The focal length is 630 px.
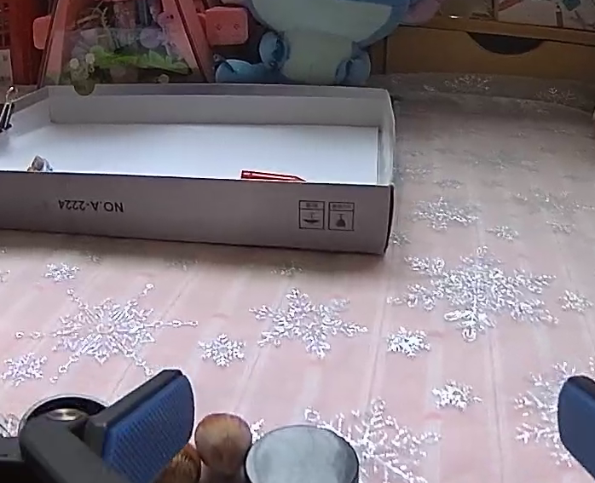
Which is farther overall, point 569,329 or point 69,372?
point 569,329

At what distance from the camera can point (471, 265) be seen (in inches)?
11.92

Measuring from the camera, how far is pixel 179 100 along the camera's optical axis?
1.715ft

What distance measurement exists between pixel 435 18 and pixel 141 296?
44.6 centimetres

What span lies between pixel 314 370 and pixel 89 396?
83mm

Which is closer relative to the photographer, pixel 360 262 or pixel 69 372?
pixel 69 372

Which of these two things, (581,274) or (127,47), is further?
(127,47)

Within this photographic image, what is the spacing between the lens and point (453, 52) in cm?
59.4

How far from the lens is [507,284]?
0.284 m

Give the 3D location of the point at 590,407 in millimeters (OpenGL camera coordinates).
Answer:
(56, -33, -111)

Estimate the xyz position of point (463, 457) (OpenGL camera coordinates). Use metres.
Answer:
(0.051, -0.069, -0.189)

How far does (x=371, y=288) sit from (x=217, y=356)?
0.269 ft

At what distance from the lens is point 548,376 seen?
0.732 ft

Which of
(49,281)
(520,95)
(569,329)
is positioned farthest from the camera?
(520,95)

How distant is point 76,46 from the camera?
0.567m

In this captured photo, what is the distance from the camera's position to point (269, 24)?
53.3cm

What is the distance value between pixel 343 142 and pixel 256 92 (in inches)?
3.65

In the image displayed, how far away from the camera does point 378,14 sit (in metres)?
0.509

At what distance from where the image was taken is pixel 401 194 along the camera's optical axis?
15.13 inches

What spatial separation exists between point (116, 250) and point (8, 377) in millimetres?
105

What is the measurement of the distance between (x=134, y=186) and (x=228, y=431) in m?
0.163

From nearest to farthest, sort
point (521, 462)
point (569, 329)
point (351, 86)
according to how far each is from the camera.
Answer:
point (521, 462), point (569, 329), point (351, 86)

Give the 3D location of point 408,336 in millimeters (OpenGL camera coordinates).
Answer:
(44, -38, -252)
